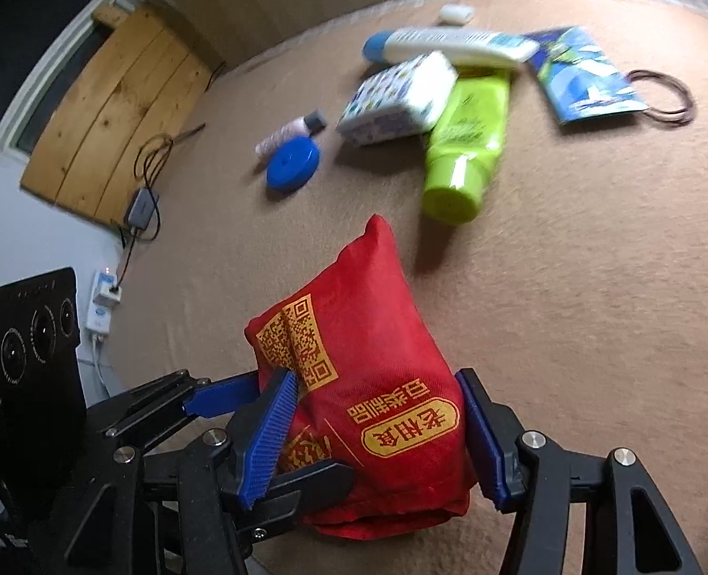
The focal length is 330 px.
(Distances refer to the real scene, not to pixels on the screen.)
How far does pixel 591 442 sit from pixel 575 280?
71mm

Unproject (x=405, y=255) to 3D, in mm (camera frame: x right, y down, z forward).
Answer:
(27, -17, 171)

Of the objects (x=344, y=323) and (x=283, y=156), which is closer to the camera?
(x=344, y=323)

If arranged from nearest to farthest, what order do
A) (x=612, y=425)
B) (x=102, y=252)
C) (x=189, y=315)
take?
(x=612, y=425)
(x=189, y=315)
(x=102, y=252)

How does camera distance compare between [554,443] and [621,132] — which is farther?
[621,132]

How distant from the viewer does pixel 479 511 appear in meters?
0.11

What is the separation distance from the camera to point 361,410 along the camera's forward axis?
102mm

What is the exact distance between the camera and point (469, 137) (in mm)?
144

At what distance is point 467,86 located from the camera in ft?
0.53

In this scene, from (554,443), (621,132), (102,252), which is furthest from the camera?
(102,252)

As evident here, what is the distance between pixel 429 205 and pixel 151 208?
0.49m

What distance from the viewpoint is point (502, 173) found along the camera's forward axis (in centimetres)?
15.2

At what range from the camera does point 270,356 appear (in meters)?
0.13

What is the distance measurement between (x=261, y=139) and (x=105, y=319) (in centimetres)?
42.8

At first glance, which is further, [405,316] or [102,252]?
[102,252]

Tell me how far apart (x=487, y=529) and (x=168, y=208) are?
500 mm

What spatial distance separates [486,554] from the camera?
0.333ft

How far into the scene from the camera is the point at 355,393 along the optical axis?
0.10 meters

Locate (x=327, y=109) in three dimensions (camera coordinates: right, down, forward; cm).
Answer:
(-2.5, -15.5, 25.5)

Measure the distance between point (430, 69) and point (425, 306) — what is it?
14.0cm

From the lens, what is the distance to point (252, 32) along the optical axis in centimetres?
40.0

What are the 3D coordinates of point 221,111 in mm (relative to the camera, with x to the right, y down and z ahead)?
(-208, -268, 420)

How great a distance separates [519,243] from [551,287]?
2.6 cm
